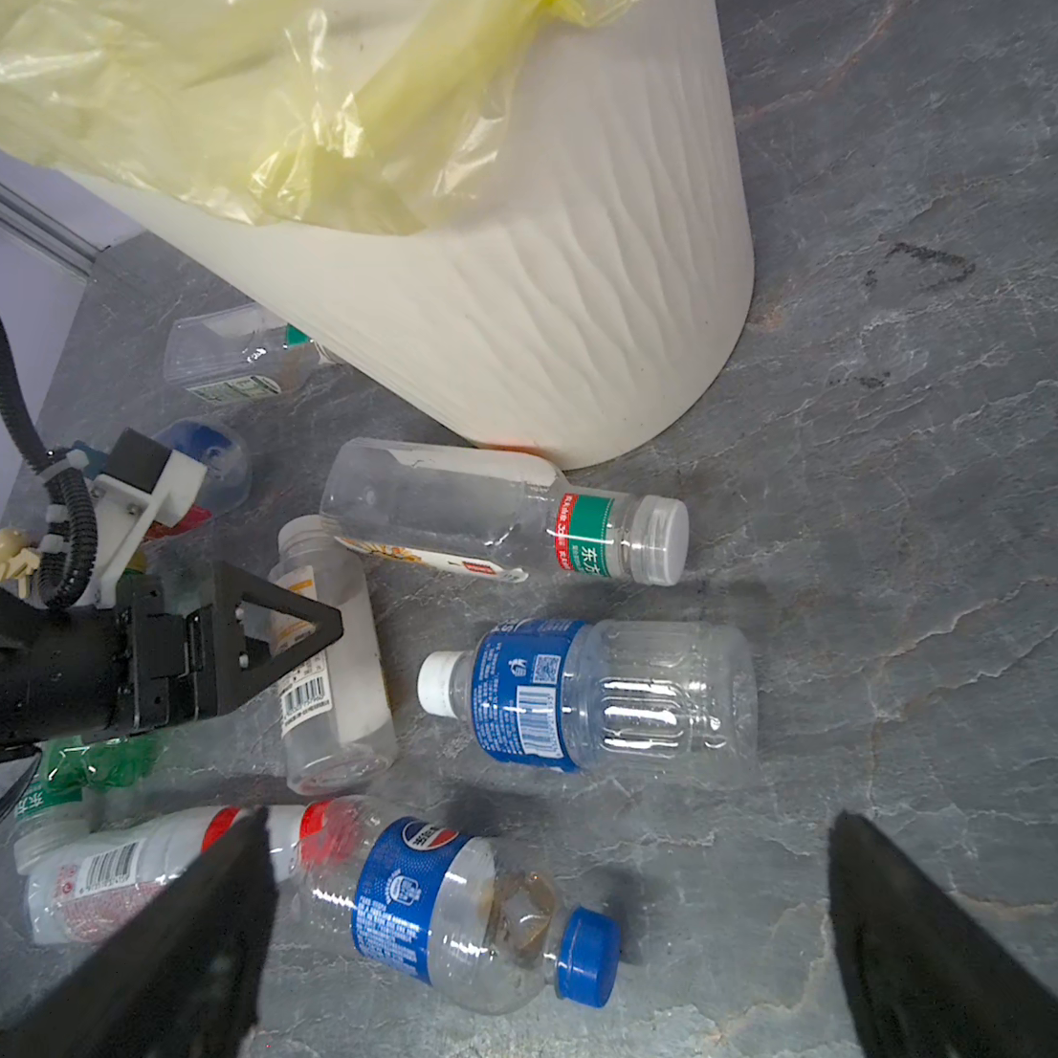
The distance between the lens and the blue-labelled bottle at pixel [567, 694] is 27.4 cm.
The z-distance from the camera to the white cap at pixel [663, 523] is 30.1 cm.
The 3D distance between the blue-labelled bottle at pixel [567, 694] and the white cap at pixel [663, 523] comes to 8.5 cm.
